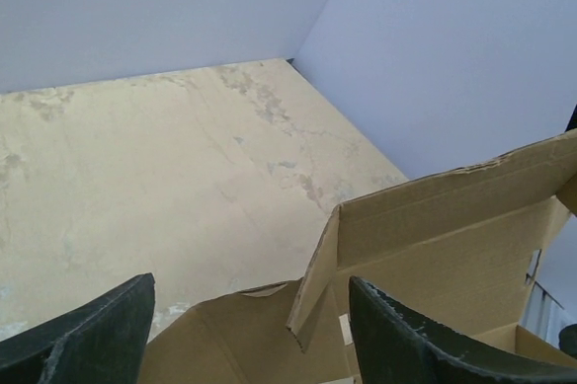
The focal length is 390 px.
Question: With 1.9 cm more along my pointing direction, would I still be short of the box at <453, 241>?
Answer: yes

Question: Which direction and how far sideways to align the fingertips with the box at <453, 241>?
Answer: For the box at <453, 241>: 3.7 in right.

